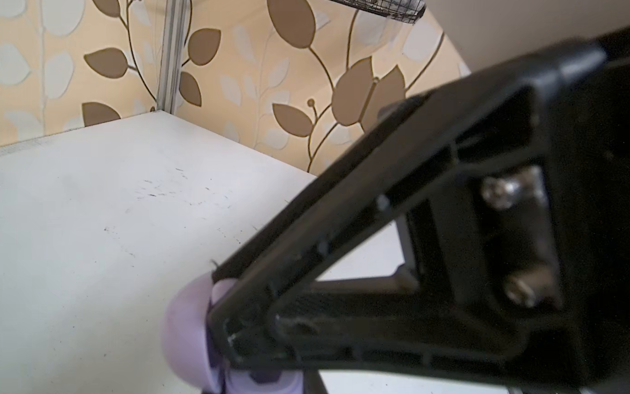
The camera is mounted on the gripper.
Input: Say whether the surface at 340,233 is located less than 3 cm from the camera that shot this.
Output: No.
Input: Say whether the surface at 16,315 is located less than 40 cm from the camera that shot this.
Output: Yes.
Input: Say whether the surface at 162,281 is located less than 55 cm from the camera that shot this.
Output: Yes.
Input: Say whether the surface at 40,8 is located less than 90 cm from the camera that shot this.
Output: Yes.
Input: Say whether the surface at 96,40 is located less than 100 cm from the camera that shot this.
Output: Yes.
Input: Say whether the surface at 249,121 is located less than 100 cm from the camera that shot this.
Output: Yes.
